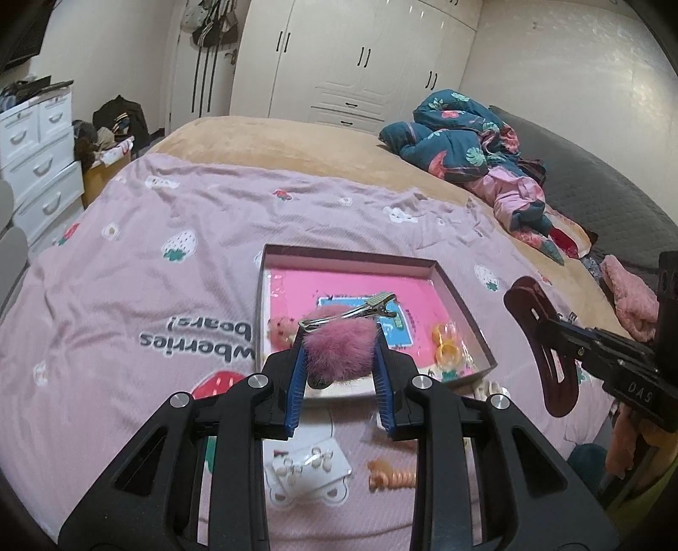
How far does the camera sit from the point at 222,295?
30.9 cm

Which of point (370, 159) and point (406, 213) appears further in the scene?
point (370, 159)

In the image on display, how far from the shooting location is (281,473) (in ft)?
0.573

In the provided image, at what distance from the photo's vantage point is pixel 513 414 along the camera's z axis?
0.054 meters

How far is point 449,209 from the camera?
0.757 m

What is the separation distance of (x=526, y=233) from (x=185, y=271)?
108.8 cm

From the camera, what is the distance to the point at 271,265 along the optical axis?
38.2 cm

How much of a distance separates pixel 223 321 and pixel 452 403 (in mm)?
278

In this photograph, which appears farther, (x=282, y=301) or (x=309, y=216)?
(x=309, y=216)

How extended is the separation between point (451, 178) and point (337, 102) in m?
1.731

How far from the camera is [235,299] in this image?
31.1cm

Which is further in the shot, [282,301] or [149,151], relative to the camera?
[149,151]

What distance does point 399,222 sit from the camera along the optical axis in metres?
0.598

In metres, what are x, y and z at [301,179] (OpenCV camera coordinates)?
(-0.096, -0.234, 0.639)

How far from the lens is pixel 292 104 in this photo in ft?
7.018

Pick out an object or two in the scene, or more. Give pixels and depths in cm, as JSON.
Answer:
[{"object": "box", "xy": [462, 307], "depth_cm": 38.2}, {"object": "pink pompom clip", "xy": [340, 352], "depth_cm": 10.0}]

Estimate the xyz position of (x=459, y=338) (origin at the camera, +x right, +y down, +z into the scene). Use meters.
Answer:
(0.187, 0.106, 0.365)

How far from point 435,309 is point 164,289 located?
1.341 ft
